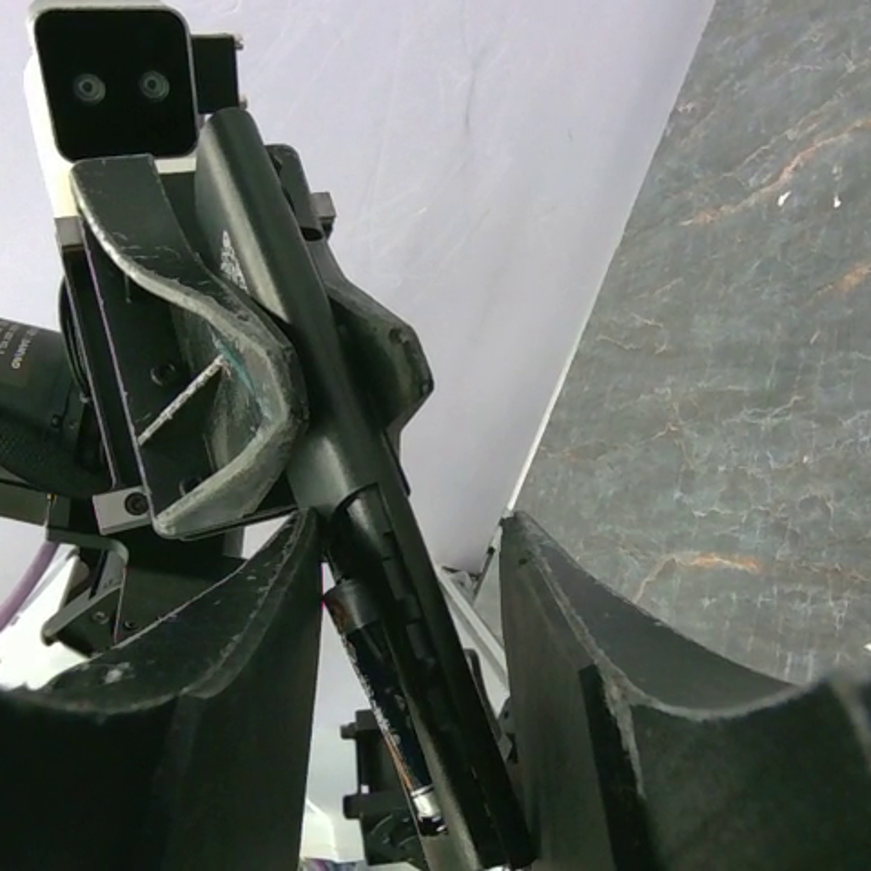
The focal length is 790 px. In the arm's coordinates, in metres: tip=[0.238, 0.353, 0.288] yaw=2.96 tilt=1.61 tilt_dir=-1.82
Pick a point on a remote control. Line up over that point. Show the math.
Remote control: at (356, 499)
Going straight down, the gripper lands at: (414, 526)
Gap right in the picture ≈ 0.010 m (measured parallel to the ground, though from here the point appears left of the landing spot)
Gap up in the picture ≈ -0.007 m (measured parallel to the ground, though from here the point appears above the landing spot)
Picture right, in the arm's axes = (cos(yaw), sin(yaw)) = (cos(2.96), sin(2.96)) = (-0.984, 0.181)
Picture up, in the arm's axes = (-sin(yaw), cos(yaw)) = (-0.181, -0.984)
Move = gap right × picture right + gap up × picture up = 0.010 × (-0.984, 0.181) + (-0.007) × (-0.181, -0.984) = (-0.009, 0.009) m
Goal = tip + move = (0.238, 0.353) + (-0.009, 0.009) = (0.229, 0.362) m
Distance to move = √((-0.009)² + 0.009²) = 0.013 m
Lined up before the move (within 0.02 m)? 0.013 < 0.02, so yes
